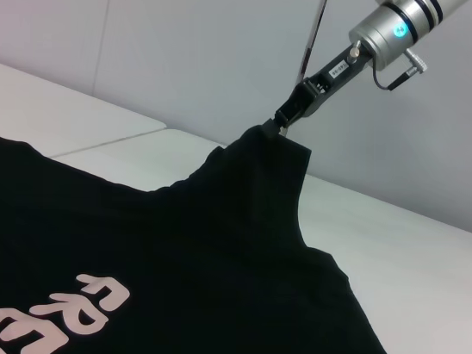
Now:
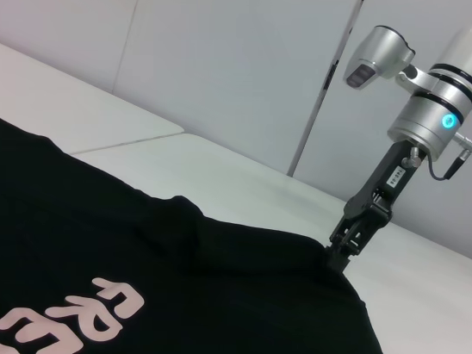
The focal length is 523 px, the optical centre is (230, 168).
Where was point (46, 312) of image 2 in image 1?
[31, 310]
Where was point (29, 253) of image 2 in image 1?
[12, 255]
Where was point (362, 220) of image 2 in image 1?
moved
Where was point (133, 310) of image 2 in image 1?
[118, 302]
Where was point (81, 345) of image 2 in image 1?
[66, 340]
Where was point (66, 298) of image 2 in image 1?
[50, 296]
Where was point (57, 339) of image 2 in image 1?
[42, 335]
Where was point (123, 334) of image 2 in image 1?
[109, 326]
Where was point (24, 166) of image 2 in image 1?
[4, 172]
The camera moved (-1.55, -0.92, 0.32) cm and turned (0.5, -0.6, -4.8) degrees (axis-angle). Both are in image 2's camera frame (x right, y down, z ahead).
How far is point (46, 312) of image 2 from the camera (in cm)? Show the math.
Match in image 1: (31, 310)
Lens distortion: small
Corrected for the turn = (31, 310) rotated by (-0.5, 0.6, 4.8) degrees = (25, 297)
Disparity in x = 25 - 46 = -21 px
Pixels from centre = 25 - 230 = -205 px
Depth = (focal length × move right - pixels from centre × move ahead) / disparity = (523 × (-1.55) - (-205) × 0.32) / (-21) = (-810.65 - (-65.6)) / (-21) = -745.05 / (-21) = 35.5 cm
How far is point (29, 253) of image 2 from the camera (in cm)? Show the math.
Match in image 1: (12, 255)
Lens distortion: small
Corrected for the turn = (12, 255) rotated by (-0.5, 0.6, 4.8) degrees = (11, 241)
Disparity in x = 11 - 29 = -18 px
Pixels from centre = 11 - 230 = -219 px
Depth = (focal length × move right - pixels from centre × move ahead) / disparity = (523 × (-1.55) - (-219) × 0.32) / (-18) = (-810.65 - (-70.08)) / (-18) = -740.57 / (-18) = 41.1 cm
